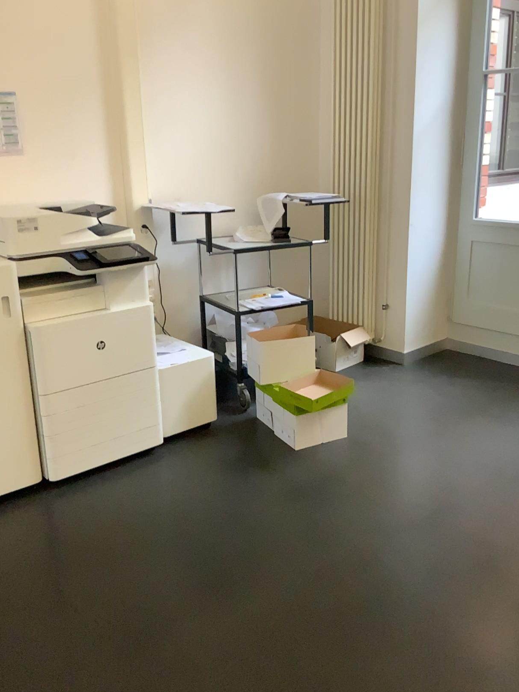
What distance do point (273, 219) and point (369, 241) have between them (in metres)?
0.76

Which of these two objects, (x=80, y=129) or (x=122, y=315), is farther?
(x=80, y=129)

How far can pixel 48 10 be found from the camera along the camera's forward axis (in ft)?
10.8

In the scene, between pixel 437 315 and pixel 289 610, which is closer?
pixel 289 610

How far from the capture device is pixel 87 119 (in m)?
3.56

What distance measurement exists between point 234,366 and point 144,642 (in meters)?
2.24

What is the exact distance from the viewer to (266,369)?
3.45 meters

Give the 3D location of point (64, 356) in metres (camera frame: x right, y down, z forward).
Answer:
(-0.84, 0.05, 2.95)

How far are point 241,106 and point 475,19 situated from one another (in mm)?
1513

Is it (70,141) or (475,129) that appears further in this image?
(475,129)

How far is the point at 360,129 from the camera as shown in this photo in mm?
4326

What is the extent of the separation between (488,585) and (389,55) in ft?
10.2

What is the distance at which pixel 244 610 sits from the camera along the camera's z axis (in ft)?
7.25

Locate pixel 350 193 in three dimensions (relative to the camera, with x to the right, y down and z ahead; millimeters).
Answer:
(607, -1019, 4525)

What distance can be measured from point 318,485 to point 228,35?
2.70m

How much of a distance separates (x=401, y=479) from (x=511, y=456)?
574mm

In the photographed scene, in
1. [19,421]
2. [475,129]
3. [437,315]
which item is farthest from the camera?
[437,315]

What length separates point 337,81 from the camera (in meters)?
4.42

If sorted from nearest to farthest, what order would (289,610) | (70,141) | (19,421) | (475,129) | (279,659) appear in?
1. (279,659)
2. (289,610)
3. (19,421)
4. (70,141)
5. (475,129)

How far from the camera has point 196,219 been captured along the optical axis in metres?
4.17

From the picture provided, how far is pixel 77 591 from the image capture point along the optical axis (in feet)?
7.61

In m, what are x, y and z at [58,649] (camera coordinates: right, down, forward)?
(-0.60, 0.90, 2.07)

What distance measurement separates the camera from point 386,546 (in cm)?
253
